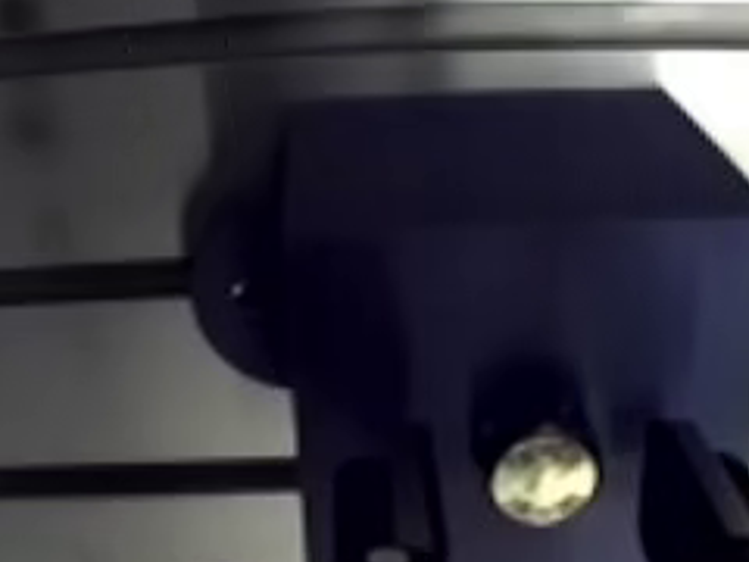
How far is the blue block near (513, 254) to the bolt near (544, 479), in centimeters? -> Around 3.5 cm, point to point.
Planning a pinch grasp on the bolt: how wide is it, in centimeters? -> Approximately 1.6 cm.
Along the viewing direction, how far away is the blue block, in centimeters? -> The depth is 17.0 cm.
